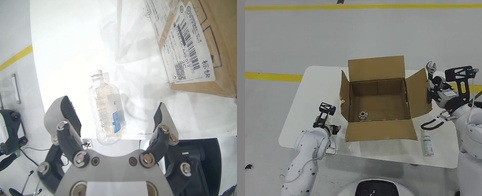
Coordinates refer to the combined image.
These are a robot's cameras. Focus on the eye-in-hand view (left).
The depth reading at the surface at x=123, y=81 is 8.6 inches.
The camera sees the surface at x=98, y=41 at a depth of 8.6 inches.
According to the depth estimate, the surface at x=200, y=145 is 20.3 inches from the camera.
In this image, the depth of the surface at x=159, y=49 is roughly 7.2 inches.
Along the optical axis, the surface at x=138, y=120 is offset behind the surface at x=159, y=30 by 3.0 inches.
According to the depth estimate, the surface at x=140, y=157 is 2.3 inches from the camera.
